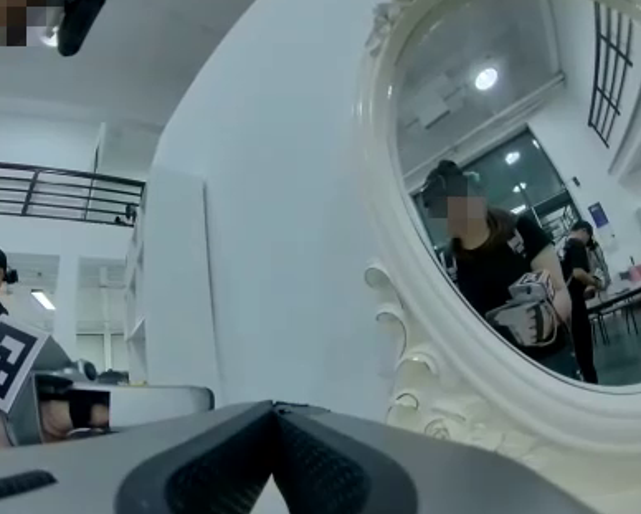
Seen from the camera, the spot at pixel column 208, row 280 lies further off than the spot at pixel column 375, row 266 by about 54.2 centimeters.
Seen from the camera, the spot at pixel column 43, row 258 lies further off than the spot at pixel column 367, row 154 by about 146.1 centimeters.
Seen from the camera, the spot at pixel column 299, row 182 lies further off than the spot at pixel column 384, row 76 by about 21.8 centimeters.
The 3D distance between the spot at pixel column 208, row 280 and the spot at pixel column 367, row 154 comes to 75.1 centimeters.
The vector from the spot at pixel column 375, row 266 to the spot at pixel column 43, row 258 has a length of 361.4 centimeters.
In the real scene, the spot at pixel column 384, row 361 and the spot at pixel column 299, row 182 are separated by 42.6 centimeters, point to point.
